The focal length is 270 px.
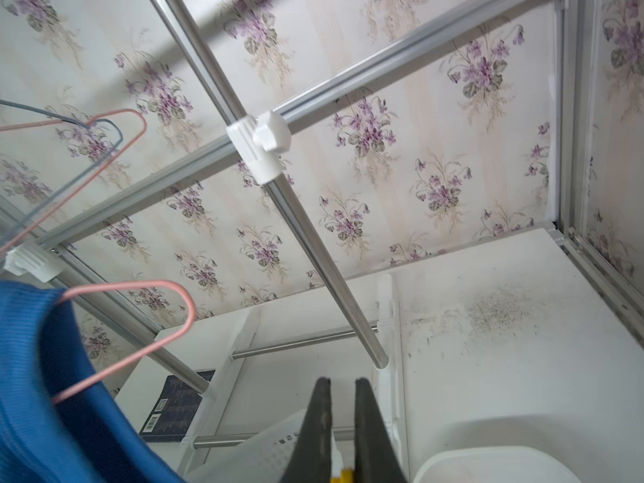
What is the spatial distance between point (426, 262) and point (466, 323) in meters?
0.17

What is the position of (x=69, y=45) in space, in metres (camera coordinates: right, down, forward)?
(-0.450, -0.328, 0.522)

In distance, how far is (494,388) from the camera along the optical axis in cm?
36.3

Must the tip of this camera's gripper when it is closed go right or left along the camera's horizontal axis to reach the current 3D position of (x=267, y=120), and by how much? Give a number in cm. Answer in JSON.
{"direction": "left", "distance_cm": 5.0}

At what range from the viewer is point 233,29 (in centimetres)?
46.5

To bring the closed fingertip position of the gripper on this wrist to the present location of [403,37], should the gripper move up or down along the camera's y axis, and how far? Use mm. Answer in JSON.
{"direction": "up", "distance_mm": 338}

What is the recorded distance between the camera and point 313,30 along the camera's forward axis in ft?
1.45

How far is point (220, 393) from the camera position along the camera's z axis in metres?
0.57

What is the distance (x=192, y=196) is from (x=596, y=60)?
774 mm

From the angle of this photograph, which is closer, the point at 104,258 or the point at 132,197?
the point at 132,197

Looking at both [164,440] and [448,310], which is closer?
[448,310]

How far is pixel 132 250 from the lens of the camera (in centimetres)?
78.8

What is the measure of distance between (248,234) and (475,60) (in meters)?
0.58

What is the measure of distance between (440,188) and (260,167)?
17.15 inches

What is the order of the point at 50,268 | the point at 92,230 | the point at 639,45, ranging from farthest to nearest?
the point at 92,230
the point at 50,268
the point at 639,45

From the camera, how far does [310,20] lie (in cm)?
43.7

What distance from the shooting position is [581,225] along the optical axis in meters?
0.49

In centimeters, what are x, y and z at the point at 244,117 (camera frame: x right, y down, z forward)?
(-6.3, -9.5, 22.9)

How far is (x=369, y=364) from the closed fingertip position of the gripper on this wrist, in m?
0.42

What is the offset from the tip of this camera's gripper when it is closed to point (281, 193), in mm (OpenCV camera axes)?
(-44, -92, 164)

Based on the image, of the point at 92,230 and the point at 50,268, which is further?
the point at 92,230

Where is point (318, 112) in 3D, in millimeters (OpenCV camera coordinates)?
(-4, -227, 513)

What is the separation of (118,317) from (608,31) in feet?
2.60

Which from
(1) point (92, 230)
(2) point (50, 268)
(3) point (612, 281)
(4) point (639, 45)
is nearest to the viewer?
(4) point (639, 45)

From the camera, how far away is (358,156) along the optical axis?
0.55 metres

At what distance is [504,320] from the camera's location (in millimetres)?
421

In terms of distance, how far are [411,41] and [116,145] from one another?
0.62 metres
